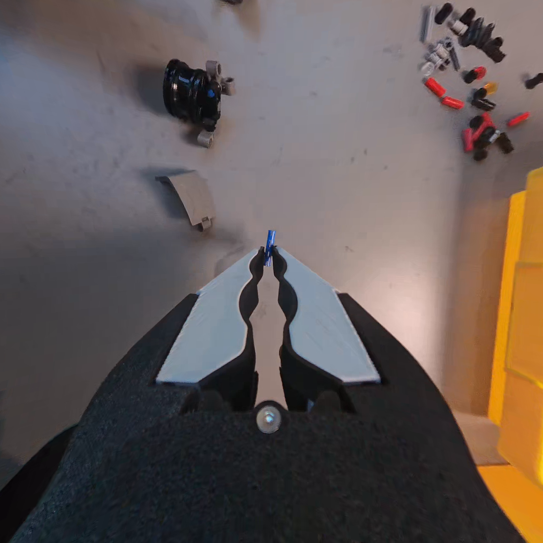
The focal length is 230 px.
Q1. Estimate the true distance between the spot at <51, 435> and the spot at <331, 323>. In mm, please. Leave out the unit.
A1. 229

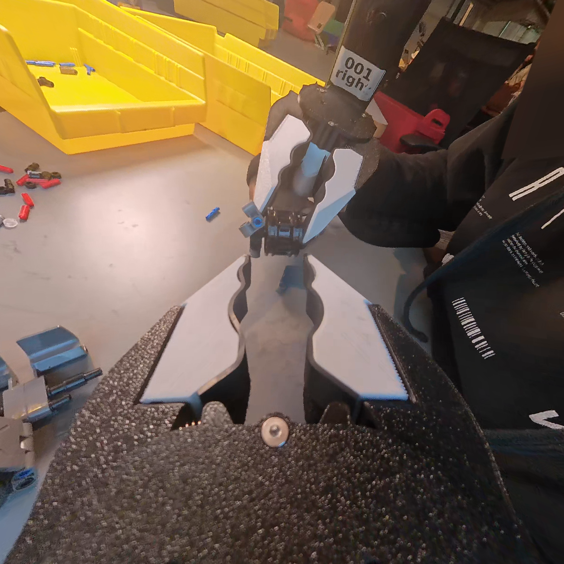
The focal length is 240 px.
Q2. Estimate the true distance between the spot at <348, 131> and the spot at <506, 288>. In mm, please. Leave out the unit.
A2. 184

